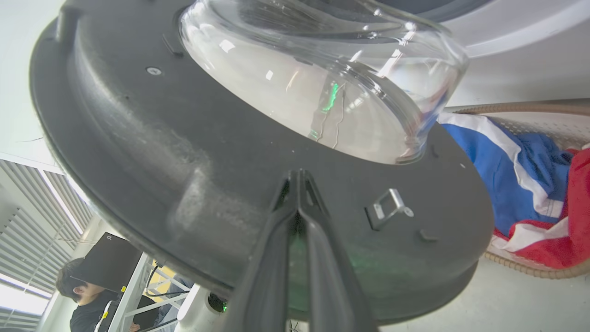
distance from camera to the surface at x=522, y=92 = 393 mm
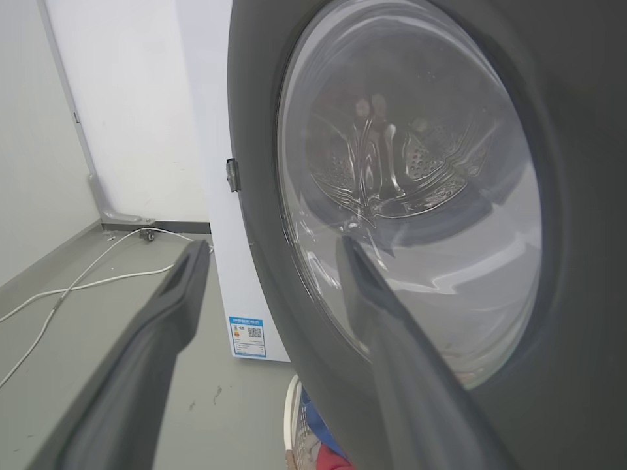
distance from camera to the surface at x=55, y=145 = 958 mm
